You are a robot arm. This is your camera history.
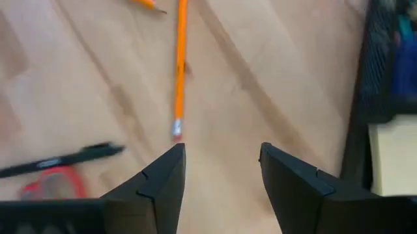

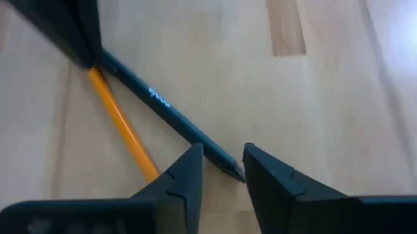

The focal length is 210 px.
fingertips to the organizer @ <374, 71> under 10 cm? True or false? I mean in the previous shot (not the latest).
false

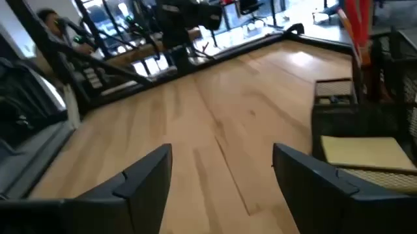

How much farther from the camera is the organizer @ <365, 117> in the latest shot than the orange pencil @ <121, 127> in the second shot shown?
11.7 cm

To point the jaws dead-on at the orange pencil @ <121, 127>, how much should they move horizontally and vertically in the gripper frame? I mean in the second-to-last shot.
left 6.6 cm, then up 0.1 cm

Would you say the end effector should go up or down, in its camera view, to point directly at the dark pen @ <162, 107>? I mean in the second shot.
up

